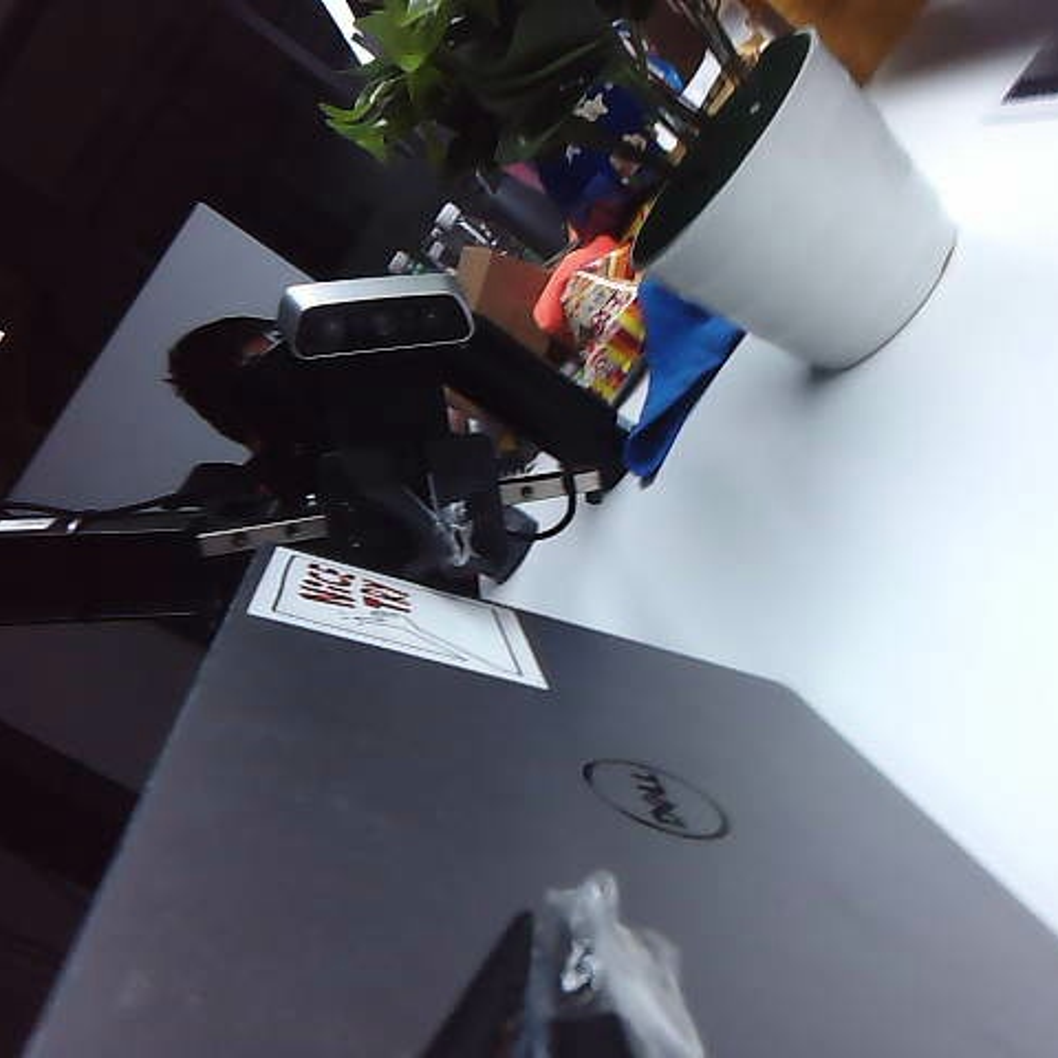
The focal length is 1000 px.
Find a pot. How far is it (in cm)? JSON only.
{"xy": [807, 199], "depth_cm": 45.9}
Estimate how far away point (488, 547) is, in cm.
39.2
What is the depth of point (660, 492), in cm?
68.1
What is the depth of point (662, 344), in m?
0.748
